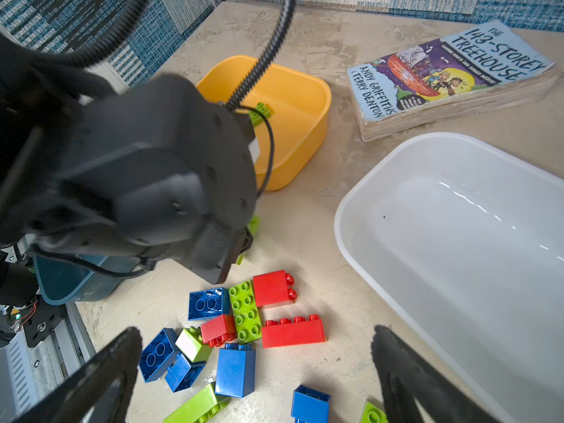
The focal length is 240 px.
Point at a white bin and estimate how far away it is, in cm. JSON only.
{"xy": [453, 237], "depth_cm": 25.6}
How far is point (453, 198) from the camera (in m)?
0.269
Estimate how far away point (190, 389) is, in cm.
29.0
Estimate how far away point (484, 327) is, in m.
0.222
